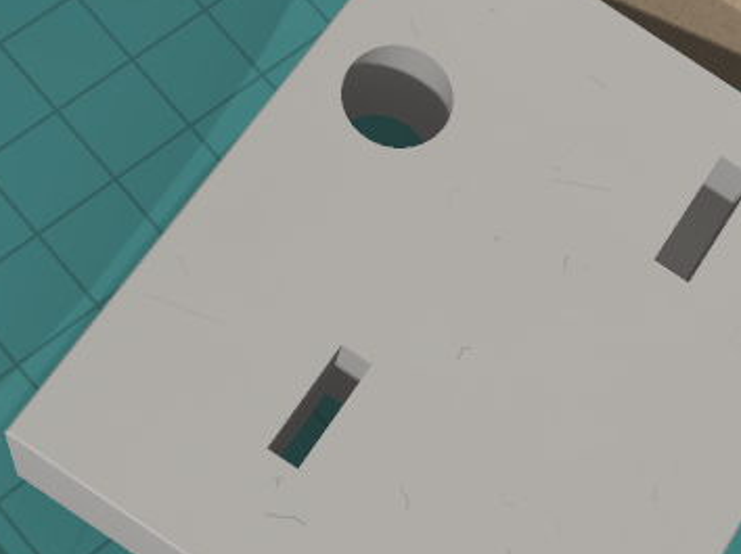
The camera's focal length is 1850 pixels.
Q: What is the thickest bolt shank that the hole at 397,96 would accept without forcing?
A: Roughly 0.02 m.
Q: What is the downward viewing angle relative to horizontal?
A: Roughly 71 deg.
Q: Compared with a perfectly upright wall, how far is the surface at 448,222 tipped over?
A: Roughly 90 deg.
